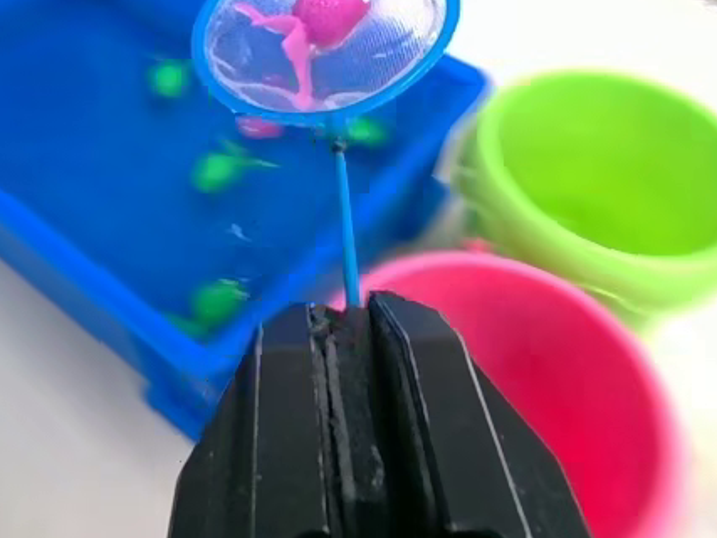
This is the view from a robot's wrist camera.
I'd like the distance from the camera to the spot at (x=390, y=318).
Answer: 8.0 centimeters.
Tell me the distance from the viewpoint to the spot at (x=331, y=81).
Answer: 17.9 centimeters.
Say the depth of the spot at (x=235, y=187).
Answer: 31.9 centimeters.
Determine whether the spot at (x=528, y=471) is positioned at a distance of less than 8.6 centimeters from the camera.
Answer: Yes.
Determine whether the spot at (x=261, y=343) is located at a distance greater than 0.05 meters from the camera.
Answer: Yes.
